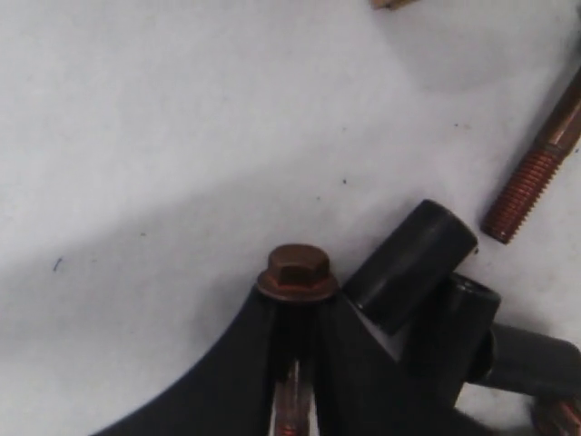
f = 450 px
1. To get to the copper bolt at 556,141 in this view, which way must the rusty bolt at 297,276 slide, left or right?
Right
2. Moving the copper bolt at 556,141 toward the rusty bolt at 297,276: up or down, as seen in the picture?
Down
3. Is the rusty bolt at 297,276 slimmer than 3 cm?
Yes
